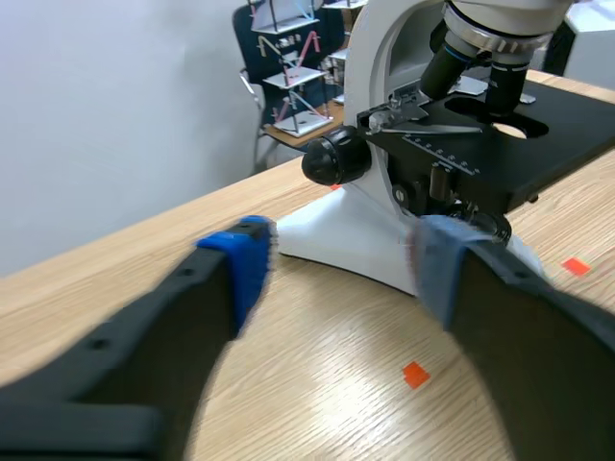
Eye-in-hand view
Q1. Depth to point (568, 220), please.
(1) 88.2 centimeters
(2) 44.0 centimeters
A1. (2) 44.0 centimeters

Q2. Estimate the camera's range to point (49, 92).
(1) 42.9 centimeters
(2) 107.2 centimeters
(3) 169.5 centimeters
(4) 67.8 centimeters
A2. (2) 107.2 centimeters

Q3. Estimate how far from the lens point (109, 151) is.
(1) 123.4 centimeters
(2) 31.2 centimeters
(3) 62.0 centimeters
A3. (1) 123.4 centimeters

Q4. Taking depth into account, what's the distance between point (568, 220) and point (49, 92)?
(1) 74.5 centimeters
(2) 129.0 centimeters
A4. (2) 129.0 centimeters

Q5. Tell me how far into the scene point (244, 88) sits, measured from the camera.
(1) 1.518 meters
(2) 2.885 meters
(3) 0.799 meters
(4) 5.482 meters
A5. (1) 1.518 meters

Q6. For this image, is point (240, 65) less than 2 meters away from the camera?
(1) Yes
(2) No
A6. (1) Yes

